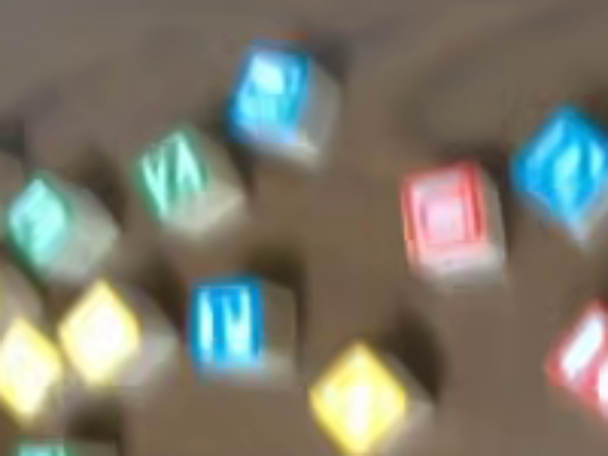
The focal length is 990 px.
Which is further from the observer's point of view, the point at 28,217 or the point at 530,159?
the point at 28,217

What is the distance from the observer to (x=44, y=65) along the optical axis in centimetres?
50.9

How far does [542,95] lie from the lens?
1.275ft

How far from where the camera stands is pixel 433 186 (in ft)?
1.205

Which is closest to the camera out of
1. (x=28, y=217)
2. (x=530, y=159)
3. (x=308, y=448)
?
(x=530, y=159)

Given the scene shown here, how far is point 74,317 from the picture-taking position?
0.428 m

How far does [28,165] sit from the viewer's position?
19.66 inches

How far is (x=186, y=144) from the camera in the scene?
42.3cm

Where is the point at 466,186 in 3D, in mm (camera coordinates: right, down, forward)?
(60, -15, 362)

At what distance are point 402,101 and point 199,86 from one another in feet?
0.325

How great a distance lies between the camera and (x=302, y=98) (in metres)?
0.403

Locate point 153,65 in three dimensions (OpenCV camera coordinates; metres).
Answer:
(-0.065, -0.072, 0.480)

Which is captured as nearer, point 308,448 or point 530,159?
point 530,159

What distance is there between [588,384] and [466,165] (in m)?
0.111

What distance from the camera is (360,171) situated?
16.45 inches

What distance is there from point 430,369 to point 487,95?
11.3 cm

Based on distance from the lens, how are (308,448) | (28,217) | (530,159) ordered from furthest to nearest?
(28,217)
(308,448)
(530,159)

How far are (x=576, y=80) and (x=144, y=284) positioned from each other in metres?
0.206

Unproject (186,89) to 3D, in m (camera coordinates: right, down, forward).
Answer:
(-0.049, -0.060, 0.468)

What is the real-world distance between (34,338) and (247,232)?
0.098 meters

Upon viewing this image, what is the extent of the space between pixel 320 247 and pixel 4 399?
14.5 cm

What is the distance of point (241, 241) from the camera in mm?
436
